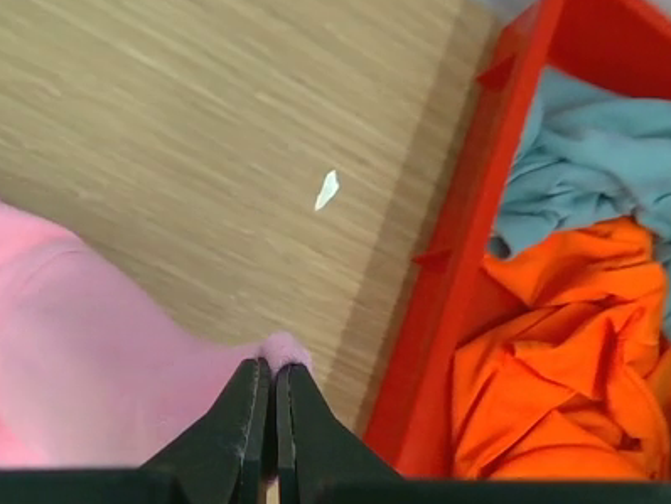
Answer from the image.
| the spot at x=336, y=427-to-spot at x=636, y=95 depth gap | 16.6 inches |
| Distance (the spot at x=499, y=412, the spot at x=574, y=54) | 10.5 inches |
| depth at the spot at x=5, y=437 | 11.2 inches |
